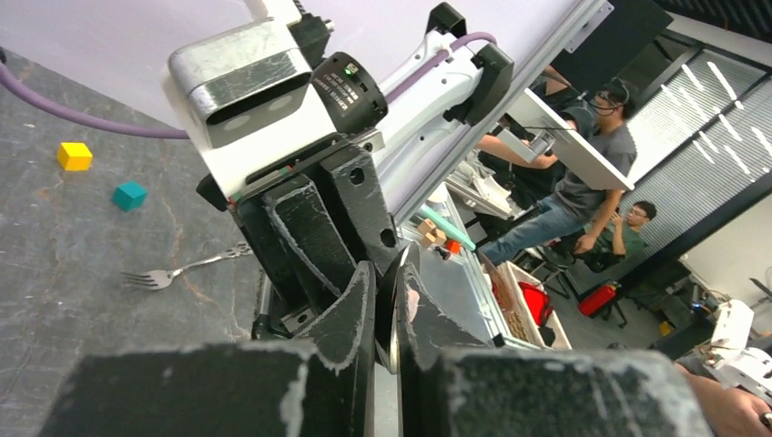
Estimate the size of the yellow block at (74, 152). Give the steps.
True size ≈ 3.7 cm
Edge pixels: (74, 142), (74, 171)
Apparent size = 171 − 142 = 29 px
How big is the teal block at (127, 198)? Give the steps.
True size ≈ 3.9 cm
Edge pixels: (122, 209), (136, 182)
Apparent size = √((136 − 122)² + (209 − 182)²) = 30 px
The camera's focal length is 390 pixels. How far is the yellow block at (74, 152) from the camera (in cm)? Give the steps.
Depth = focal length × true size ÷ apparent size = 390 × 3.7 ÷ 29 = 49.8 cm
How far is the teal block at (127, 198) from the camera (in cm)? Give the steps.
Depth = focal length × true size ÷ apparent size = 390 × 3.9 ÷ 30 = 50.7 cm
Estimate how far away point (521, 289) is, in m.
1.544
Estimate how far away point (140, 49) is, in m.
0.632
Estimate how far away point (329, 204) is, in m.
0.178
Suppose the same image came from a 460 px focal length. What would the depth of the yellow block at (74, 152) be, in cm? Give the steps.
Depth = focal length × true size ÷ apparent size = 460 × 3.7 ÷ 29 = 58.7 cm
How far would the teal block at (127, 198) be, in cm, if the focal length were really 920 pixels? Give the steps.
Depth = focal length × true size ÷ apparent size = 920 × 3.9 ÷ 30 = 119.6 cm
